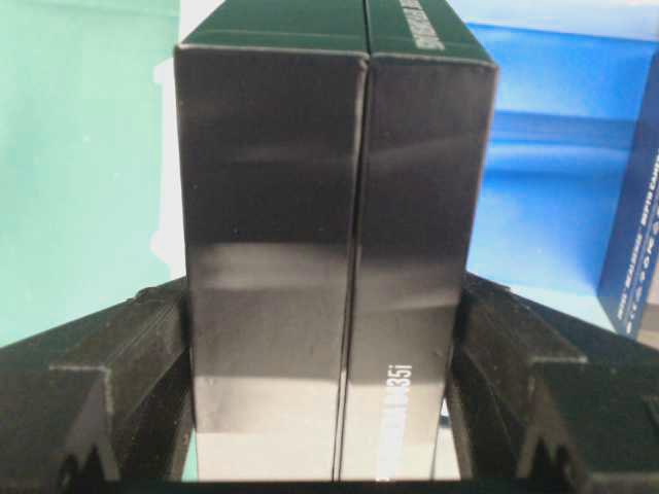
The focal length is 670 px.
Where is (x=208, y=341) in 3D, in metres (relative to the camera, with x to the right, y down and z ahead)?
(-0.021, 0.015, 0.118)

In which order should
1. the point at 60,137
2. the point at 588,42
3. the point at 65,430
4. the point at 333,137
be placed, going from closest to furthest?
1. the point at 65,430
2. the point at 333,137
3. the point at 588,42
4. the point at 60,137

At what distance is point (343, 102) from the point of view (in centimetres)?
9.7

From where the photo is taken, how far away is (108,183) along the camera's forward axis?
0.482 meters

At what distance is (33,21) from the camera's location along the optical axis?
0.457m

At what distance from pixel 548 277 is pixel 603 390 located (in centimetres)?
33.6

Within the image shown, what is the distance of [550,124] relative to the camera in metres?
0.383

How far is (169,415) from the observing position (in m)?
0.124

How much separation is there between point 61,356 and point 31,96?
1.428 ft

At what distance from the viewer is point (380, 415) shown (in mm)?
129

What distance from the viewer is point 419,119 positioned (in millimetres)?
99

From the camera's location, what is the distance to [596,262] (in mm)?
397

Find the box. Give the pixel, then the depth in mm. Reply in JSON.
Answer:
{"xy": [330, 257], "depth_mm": 110}

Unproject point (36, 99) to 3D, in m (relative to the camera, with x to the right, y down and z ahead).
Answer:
(-0.205, -0.111, 0.474)

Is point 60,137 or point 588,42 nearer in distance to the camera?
point 588,42

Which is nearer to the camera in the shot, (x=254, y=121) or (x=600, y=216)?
(x=254, y=121)

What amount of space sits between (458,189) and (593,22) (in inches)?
12.12

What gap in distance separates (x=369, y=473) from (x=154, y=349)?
0.055 metres
